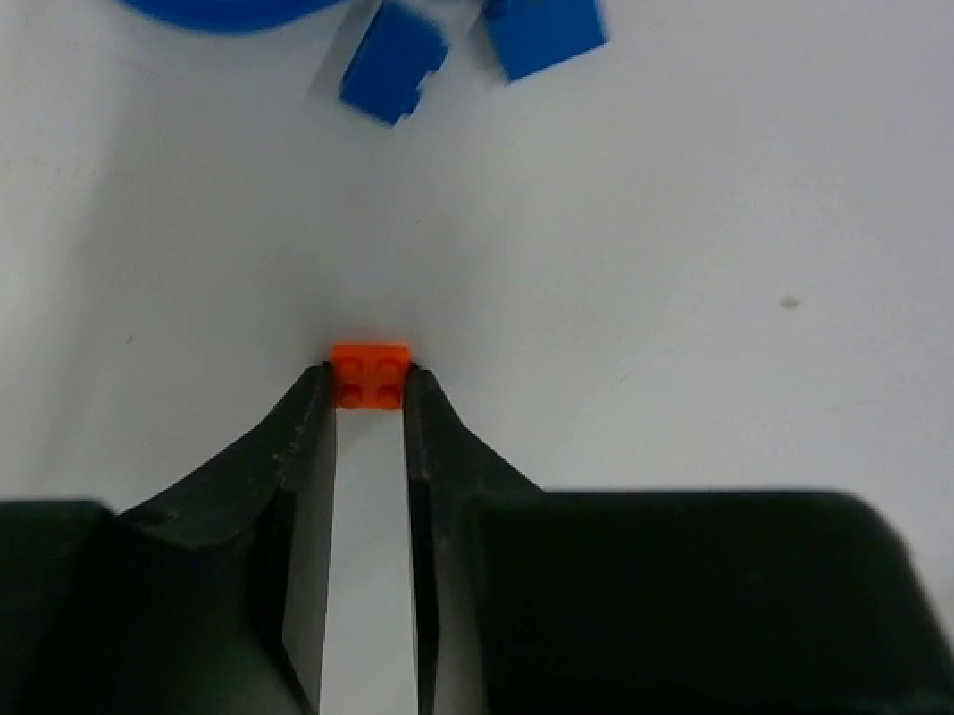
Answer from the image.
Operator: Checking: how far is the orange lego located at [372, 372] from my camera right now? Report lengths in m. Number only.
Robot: 0.144
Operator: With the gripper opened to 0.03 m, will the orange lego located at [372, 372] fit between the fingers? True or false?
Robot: True.
